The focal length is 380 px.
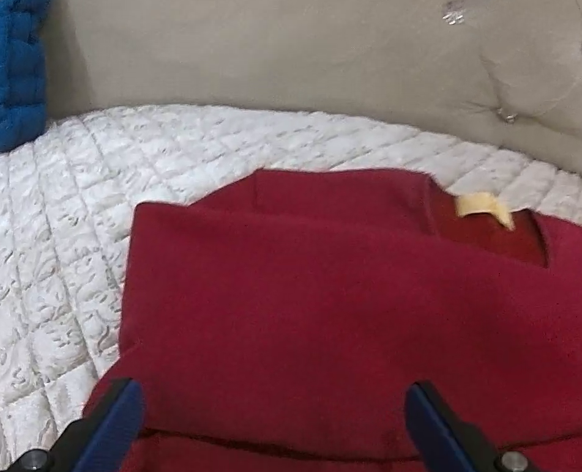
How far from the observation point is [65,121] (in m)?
0.39

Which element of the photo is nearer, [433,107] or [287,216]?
[287,216]

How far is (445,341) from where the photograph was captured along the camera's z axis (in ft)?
0.51

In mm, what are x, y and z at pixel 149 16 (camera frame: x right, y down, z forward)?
(-151, -252, 347)

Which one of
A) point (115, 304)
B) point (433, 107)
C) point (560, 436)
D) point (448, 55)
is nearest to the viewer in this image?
point (560, 436)

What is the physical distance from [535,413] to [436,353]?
5.9 cm

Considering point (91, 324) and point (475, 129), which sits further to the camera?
point (475, 129)

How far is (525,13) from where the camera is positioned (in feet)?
0.88

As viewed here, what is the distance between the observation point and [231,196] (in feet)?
0.74

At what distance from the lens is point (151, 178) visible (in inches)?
10.78

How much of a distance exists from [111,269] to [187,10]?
0.968 feet

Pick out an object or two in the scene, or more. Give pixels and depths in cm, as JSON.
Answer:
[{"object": "beige tufted backrest", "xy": [287, 16], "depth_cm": 32.9}, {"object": "yellow label", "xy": [481, 206], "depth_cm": 24.4}]

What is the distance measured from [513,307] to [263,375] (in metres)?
0.14

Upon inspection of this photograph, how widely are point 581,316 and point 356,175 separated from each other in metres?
0.17

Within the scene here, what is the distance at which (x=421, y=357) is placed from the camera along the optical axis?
14.7cm

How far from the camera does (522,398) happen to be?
135mm

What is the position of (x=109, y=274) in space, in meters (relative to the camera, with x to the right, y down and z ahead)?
(-0.108, 0.021, 0.205)

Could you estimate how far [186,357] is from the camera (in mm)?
136
